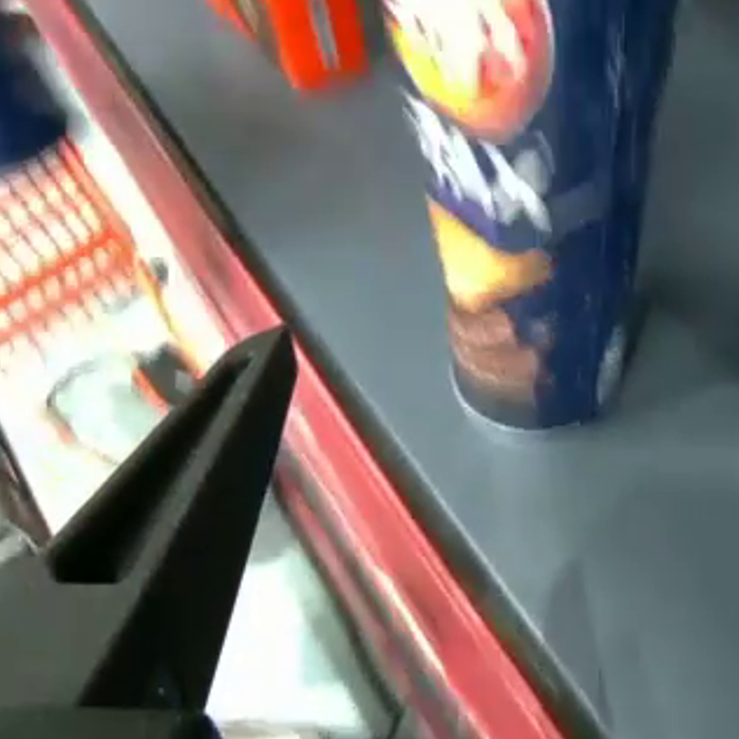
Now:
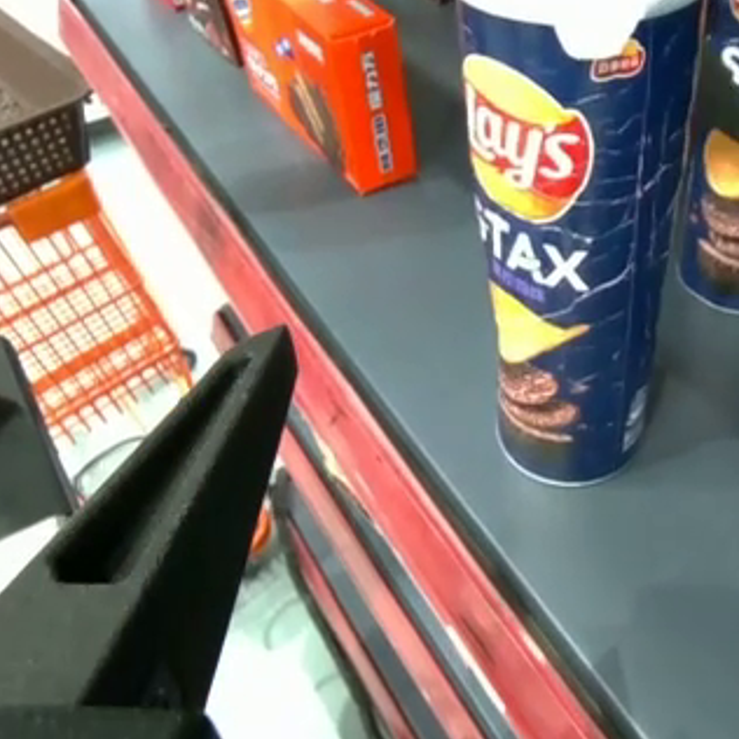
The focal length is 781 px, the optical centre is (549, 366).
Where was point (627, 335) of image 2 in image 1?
[601, 270]
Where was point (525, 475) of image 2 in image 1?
[483, 424]
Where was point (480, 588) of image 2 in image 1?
[430, 564]
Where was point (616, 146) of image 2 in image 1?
[579, 26]
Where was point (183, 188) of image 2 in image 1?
[102, 86]
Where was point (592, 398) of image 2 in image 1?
[557, 340]
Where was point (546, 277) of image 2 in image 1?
[497, 196]
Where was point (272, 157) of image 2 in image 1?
[202, 50]
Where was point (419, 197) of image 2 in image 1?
[369, 102]
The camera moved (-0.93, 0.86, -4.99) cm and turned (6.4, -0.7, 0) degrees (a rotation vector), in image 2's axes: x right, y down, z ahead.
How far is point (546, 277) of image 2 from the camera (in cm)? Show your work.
Match in image 1: (497, 196)
Lens distortion: small
Without the rotation = (497, 196) rotated by (-6.4, 0.7, 0) degrees = (507, 286)
Disparity in x = 507 − 546 = -39 px
Pixels from centre = 507 − 549 = -42 px
Depth = (focal length × move right − pixels from centre × move ahead) ÷ disparity = (781 × (-0.93) − (-42) × (-4.99)) ÷ (-39) = (-726.33 − 209.58) ÷ (-39) = -935.91 ÷ (-39) = 24.0 cm
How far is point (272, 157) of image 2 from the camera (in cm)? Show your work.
Match in image 1: (202, 50)
Lens distortion: small
Without the rotation = (202, 50) rotated by (-6.4, 0.7, 0) degrees = (226, 149)
Disparity in x = 226 − 272 = -46 px
Pixels from centre = 226 − 549 = -323 px
Depth = (focal length × move right − pixels from centre × move ahead) ÷ disparity = (781 × (-0.93) − (-323) × (-4.99)) ÷ (-46) = (-726.33 − 1611.77) ÷ (-46) = -2338.1 ÷ (-46) = 50.8 cm
